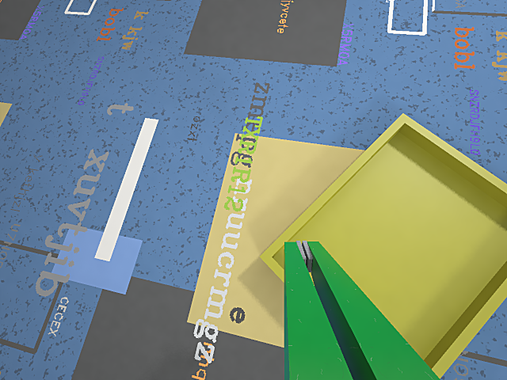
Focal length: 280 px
The along-axis distance from the fingertips to the tray at pixel 415,238 works out to 4.6cm.
The along-axis distance from the fingertips to point 66,202 works out to 10.4cm.
The along-axis distance from the fingertips to point 288,216 works out to 7.1cm.
The along-axis distance from the fingertips to point 87,94 works out to 17.5cm.
Aligning the claw with point 87,94 in the gripper frame takes 19.0cm left and 7.1cm up.
